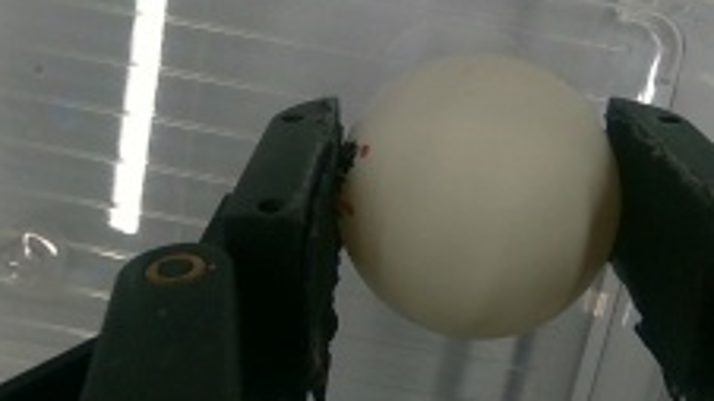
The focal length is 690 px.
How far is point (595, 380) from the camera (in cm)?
16.3
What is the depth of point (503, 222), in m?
0.07
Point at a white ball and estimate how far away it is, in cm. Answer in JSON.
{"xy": [481, 181], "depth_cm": 7.5}
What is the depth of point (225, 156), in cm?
14.9
